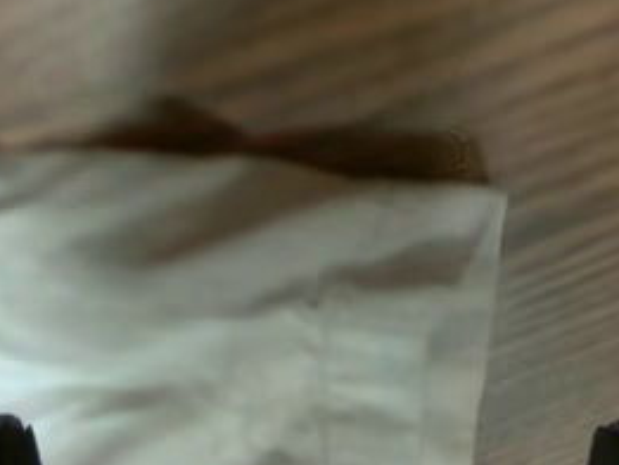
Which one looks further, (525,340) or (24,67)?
(525,340)

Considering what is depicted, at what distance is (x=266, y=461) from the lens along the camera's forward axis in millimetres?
221

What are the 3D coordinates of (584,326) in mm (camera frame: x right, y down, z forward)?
(73, 25, 207)

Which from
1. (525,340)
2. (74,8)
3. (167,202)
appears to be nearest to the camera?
(74,8)

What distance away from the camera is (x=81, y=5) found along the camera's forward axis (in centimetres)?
16.7

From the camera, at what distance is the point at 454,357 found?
8.23 inches

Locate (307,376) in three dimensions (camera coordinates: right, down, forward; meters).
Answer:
(-0.001, 0.038, 0.210)

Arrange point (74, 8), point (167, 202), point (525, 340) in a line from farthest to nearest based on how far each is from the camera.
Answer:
point (525, 340)
point (167, 202)
point (74, 8)

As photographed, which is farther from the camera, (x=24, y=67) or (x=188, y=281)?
(x=188, y=281)

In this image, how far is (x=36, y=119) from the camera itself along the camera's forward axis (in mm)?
178

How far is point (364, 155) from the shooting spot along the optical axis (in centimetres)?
18.4

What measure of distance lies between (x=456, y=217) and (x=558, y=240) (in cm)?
2.8

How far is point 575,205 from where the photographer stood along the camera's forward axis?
0.192m

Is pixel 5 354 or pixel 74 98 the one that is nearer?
pixel 74 98

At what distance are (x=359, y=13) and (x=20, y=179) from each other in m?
0.089

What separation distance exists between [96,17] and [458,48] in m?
0.082

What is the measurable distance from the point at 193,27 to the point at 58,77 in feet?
0.109

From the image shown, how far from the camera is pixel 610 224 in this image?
194 mm

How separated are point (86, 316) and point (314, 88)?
3.27 inches

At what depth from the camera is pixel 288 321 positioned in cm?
20.2

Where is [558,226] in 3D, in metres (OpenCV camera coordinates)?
(0.063, -0.002, 0.194)

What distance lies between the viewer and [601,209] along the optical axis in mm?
193

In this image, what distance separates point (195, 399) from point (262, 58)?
0.311 feet
